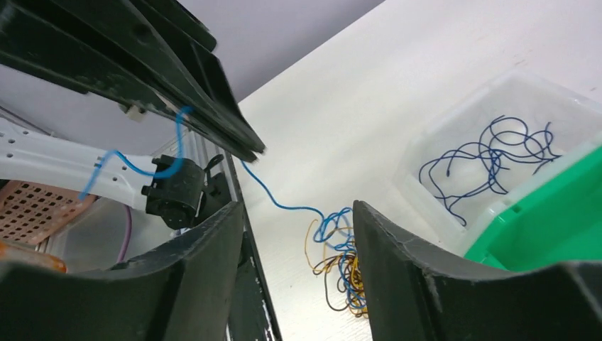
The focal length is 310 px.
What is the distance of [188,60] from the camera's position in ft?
0.600

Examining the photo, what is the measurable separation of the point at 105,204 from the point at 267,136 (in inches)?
17.91

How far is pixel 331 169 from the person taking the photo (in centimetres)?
47.9

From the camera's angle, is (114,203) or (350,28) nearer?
(350,28)

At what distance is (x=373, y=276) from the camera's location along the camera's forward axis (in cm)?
10.6

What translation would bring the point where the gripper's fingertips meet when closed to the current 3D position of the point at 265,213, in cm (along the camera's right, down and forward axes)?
(-5.4, 5.1, 34.5)

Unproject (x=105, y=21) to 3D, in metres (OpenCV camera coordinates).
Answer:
(-0.085, -0.065, 0.133)

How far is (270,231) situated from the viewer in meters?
0.471

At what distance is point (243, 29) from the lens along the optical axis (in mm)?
633

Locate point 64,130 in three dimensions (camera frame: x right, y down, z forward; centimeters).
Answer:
(-49.9, -8.8, 64.7)

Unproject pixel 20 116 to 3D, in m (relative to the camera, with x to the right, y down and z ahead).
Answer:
(-0.549, -0.108, 0.598)

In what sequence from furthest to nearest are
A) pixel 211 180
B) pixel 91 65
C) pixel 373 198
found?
pixel 211 180 > pixel 373 198 > pixel 91 65

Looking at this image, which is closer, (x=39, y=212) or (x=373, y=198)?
(x=373, y=198)

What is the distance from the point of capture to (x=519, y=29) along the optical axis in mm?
452

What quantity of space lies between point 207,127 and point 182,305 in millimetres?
109

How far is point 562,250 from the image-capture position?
0.968ft

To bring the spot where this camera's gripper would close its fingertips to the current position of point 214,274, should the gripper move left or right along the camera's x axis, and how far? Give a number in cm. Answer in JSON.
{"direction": "left", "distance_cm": 2.6}

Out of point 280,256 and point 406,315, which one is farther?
point 280,256

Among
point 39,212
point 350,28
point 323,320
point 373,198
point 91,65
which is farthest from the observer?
point 39,212

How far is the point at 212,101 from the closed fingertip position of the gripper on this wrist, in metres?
0.071

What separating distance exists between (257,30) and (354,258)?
50.7 cm

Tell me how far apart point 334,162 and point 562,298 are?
1.481 ft

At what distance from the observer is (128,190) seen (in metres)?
0.392

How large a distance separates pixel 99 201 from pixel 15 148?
44.8cm

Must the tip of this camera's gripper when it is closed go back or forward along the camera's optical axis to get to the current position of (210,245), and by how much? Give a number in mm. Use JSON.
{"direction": "back", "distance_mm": 56}

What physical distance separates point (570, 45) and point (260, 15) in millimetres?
515

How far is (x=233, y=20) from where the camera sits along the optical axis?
0.615 metres
